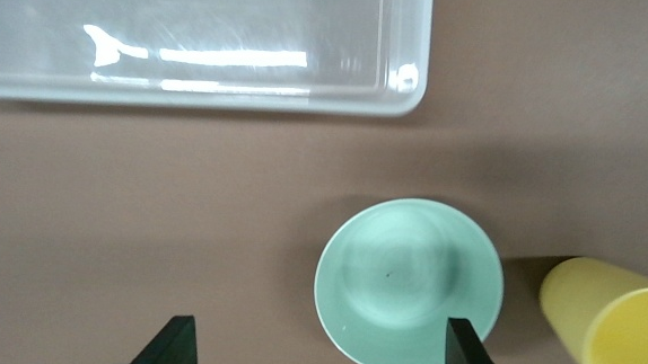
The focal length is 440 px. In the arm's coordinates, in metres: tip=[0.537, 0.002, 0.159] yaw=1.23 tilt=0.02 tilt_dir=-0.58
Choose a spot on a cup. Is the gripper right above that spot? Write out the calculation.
Cup: at (631, 329)
Going straight down, the gripper lands at: (334, 247)
Offset right in the picture ≈ 0.199 m
Offset up in the picture ≈ -0.057 m
Picture right, in the arm's axes = (cos(yaw), sin(yaw)) = (cos(1.23), sin(1.23)) = (0.334, 0.942)
Picture up, in the arm's axes = (-sin(yaw), cos(yaw)) = (-0.942, 0.334)
Move = offset right × picture right + offset up × picture up = 0.199 × (0.334, 0.942) + (-0.057) × (-0.942, 0.334) = (0.120, 0.168) m
Goal = tip + move = (0.537, 0.002) + (0.120, 0.168) = (0.657, 0.170) m
Distance to move = √(0.120² + 0.168²) = 0.206 m
Lined up (within 0.02 m)? 0.206 ≥ 0.02, so no
